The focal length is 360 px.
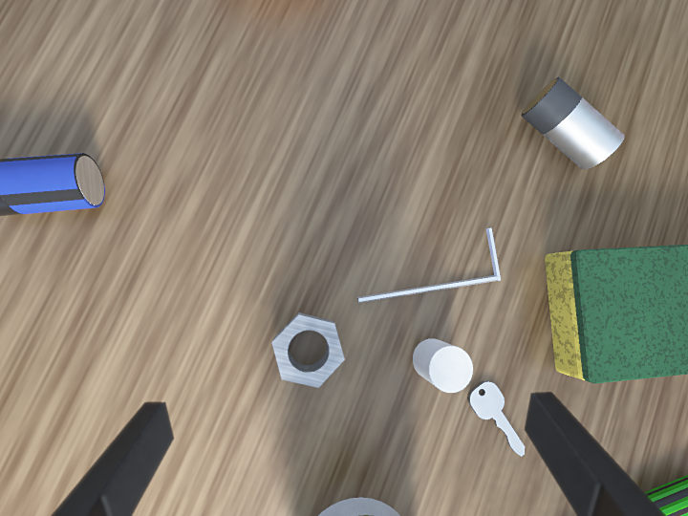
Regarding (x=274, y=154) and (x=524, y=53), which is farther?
(x=524, y=53)

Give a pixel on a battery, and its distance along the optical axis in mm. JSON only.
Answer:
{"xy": [50, 183], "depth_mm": 159}

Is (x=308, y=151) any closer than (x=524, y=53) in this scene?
Yes

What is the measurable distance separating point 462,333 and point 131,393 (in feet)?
0.585

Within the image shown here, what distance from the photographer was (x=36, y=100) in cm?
18.5

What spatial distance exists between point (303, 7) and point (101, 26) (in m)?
0.110

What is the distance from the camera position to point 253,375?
0.617 ft

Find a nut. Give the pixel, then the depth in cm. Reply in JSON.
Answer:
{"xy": [311, 370], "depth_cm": 17.9}

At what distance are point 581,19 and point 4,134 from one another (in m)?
0.343

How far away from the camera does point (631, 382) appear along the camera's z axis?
215 millimetres

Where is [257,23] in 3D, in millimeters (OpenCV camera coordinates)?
(-49, -134, 204)

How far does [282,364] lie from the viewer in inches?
6.85

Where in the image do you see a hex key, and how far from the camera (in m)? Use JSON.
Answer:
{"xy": [443, 285], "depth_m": 0.202}

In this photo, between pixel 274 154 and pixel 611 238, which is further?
pixel 611 238

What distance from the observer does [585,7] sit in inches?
9.14

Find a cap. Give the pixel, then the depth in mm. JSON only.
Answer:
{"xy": [442, 365], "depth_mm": 175}

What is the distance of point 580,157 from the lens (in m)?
0.207

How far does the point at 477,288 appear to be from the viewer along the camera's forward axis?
0.208 m

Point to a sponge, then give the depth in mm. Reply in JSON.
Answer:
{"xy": [619, 312], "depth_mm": 188}

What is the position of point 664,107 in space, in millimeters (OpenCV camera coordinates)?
(210, -99, 234)

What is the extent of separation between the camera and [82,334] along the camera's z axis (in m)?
0.179

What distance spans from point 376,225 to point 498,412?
0.409 ft
